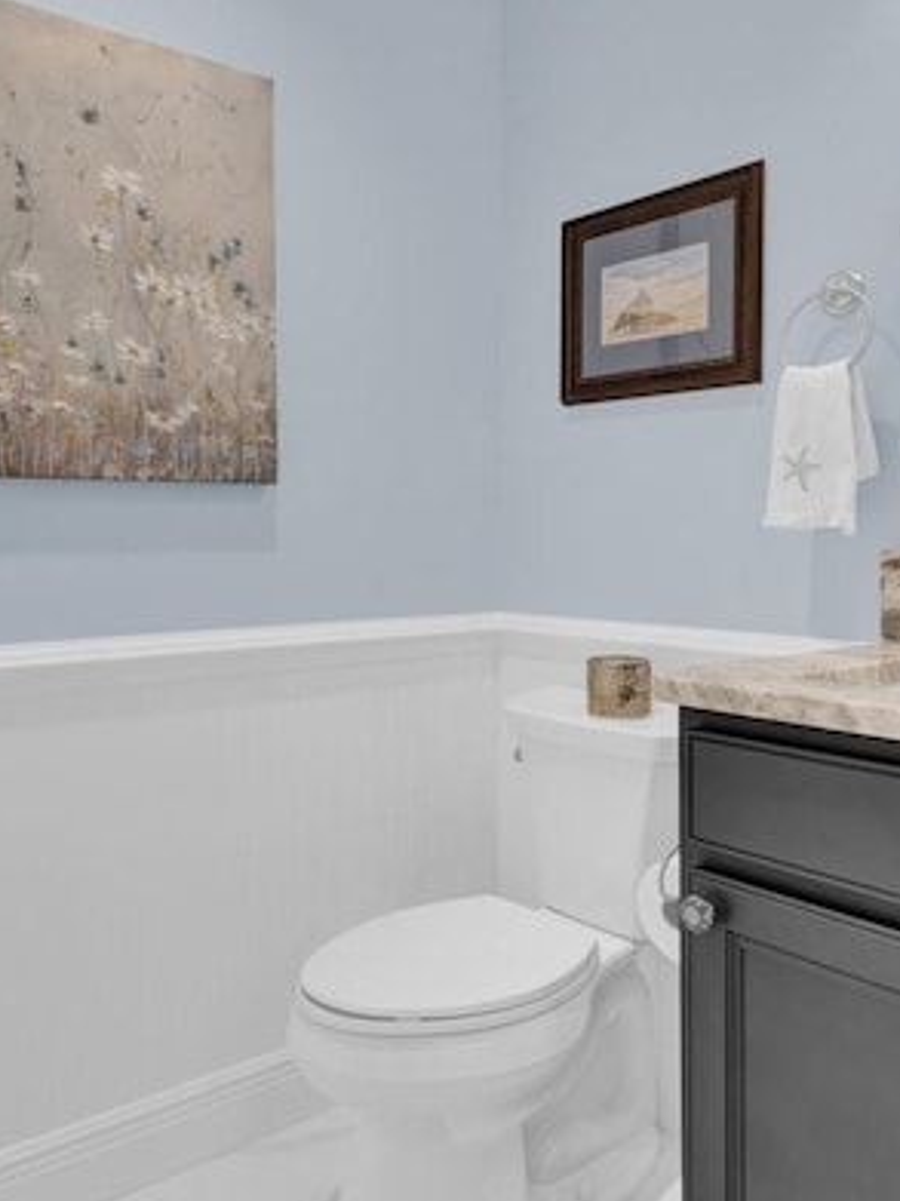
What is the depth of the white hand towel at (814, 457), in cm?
165.6
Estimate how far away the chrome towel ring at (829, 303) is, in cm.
169.6
